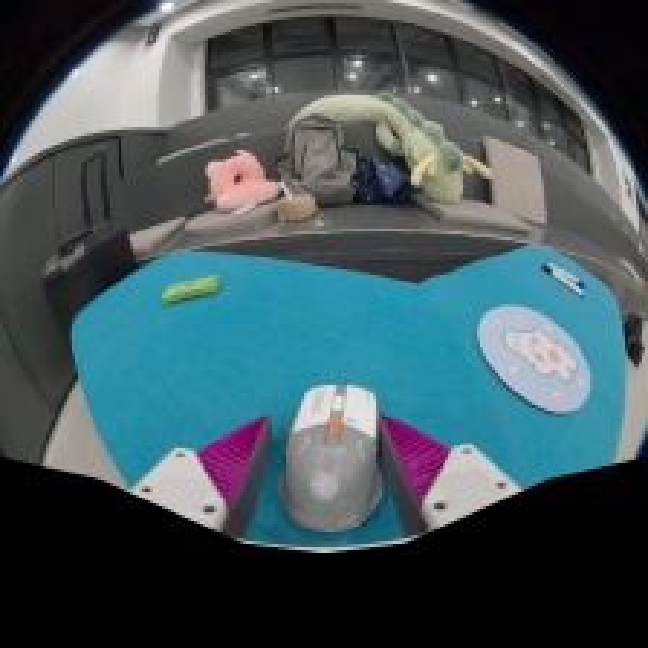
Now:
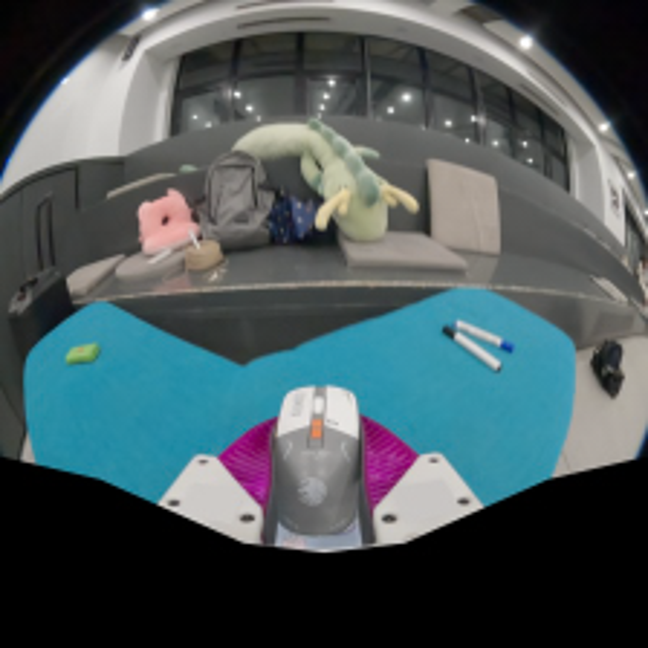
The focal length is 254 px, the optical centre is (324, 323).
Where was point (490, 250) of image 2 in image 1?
[539, 221]
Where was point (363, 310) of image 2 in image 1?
[464, 258]
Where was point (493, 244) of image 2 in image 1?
[540, 216]
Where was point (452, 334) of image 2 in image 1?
[550, 271]
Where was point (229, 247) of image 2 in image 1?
[317, 202]
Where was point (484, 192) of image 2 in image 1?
[531, 169]
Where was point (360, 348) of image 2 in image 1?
[500, 274]
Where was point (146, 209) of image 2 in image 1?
[215, 167]
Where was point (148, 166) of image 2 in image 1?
[197, 136]
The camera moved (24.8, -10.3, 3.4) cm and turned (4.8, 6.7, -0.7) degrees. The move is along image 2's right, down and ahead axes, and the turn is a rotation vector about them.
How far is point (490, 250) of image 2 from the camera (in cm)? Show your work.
Same point in image 1: (539, 221)
Lens distortion: too large to triangulate
Depth by eye ≈ 113.5 cm
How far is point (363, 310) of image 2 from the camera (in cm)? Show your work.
Same point in image 1: (464, 258)
Lens distortion: too large to triangulate
Depth by eye ≈ 72.5 cm
